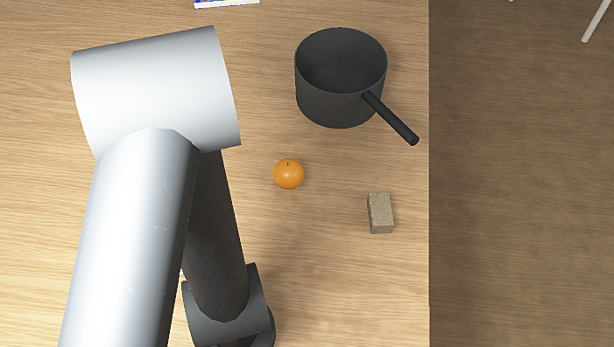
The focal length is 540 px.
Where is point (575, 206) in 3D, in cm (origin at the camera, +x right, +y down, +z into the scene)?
(94.7, 11.8, 191.0)

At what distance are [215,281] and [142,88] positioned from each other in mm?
320

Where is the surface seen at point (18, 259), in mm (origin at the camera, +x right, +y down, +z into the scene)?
(-543, 162, 1018)

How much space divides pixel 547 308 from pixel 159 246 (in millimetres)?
1607

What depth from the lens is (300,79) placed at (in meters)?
1.134

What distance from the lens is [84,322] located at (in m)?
0.383

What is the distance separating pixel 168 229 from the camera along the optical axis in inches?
16.23

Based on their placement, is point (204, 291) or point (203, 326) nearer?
point (204, 291)

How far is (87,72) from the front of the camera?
1.334 ft

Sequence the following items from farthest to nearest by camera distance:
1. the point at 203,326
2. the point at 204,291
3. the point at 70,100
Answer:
the point at 70,100, the point at 203,326, the point at 204,291

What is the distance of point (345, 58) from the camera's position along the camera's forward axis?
128.1cm

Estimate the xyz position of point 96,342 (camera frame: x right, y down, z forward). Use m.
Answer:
(-0.148, 0.119, 0.379)

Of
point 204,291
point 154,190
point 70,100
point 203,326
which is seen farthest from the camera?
point 70,100

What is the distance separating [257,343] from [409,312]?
0.278 meters

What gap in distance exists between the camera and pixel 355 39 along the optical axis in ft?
4.025

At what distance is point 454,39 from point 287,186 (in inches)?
62.56

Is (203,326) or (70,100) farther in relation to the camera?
(70,100)

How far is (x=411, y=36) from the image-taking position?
4.473ft

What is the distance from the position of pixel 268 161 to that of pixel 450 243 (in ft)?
3.027

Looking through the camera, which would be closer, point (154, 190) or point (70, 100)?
point (154, 190)

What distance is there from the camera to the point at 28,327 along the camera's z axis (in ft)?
3.105

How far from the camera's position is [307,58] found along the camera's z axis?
4.070 feet

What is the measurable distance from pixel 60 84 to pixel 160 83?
980 mm
